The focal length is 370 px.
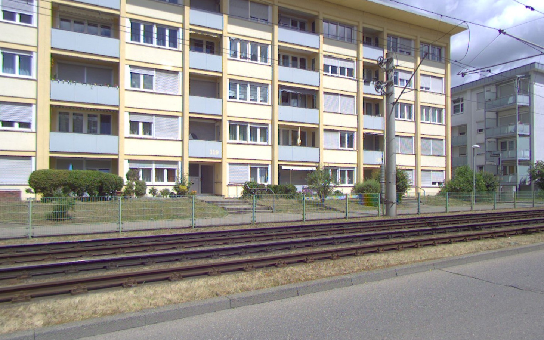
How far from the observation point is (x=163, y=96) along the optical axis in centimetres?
2161

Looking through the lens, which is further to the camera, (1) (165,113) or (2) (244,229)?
(1) (165,113)

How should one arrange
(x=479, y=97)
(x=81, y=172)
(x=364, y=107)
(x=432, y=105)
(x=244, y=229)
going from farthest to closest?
(x=479, y=97), (x=432, y=105), (x=364, y=107), (x=81, y=172), (x=244, y=229)

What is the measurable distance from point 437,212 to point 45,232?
16937 millimetres

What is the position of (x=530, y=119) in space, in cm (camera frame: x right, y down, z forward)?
(2788, -522, 4253)

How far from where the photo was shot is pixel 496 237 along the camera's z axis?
10895mm

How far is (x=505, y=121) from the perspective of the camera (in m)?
42.7

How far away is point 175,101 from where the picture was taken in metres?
21.9

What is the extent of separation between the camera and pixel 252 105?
24594 millimetres

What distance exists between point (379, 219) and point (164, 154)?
12614 millimetres

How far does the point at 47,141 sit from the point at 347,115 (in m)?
20.3

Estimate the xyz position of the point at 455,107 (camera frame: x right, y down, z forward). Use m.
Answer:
(24.61, -8.14, 52.24)

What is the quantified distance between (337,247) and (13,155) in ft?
57.4

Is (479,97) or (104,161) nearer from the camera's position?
(104,161)

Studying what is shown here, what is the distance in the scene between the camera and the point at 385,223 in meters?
14.2

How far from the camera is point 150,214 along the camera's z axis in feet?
48.3

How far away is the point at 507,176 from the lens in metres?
42.4

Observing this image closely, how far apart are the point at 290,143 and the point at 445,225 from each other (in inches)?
530

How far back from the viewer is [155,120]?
70.3 feet

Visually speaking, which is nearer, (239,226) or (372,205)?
(239,226)

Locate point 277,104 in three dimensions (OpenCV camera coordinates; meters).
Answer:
(0.34, -4.32, 25.35)

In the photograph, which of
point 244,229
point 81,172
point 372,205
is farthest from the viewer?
point 372,205

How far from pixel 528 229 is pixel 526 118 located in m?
35.5
